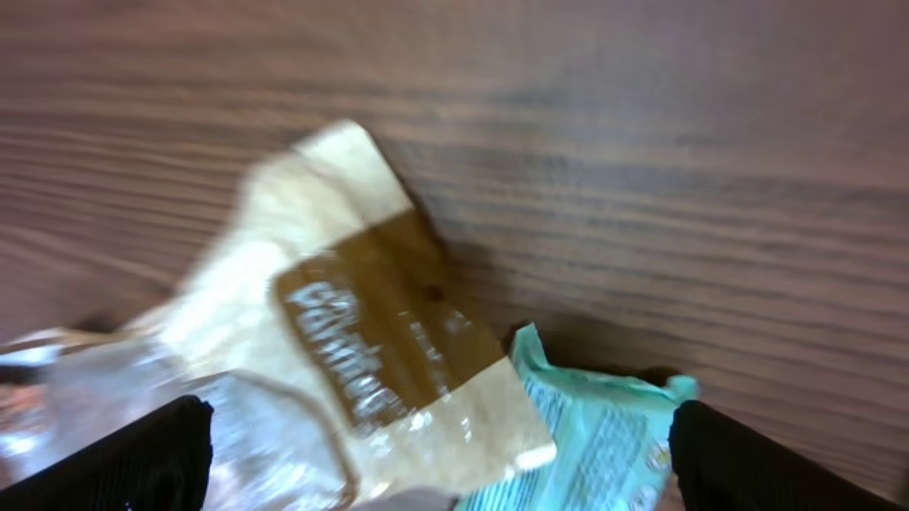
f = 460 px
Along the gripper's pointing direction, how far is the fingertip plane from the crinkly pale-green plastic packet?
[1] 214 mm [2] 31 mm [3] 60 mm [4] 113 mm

[3]

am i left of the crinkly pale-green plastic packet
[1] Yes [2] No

[1]

